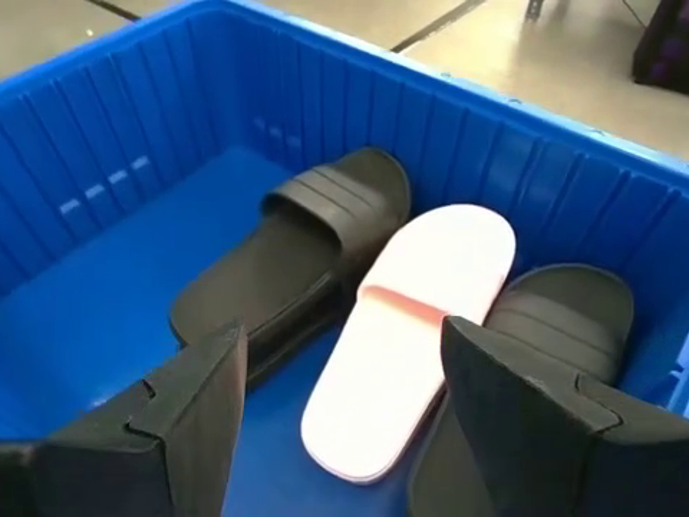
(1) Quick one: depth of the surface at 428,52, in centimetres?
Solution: I'd say 251.9 centimetres.
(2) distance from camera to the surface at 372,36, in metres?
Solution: Estimated at 2.639 metres.
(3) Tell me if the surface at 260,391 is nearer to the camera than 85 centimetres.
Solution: Yes.
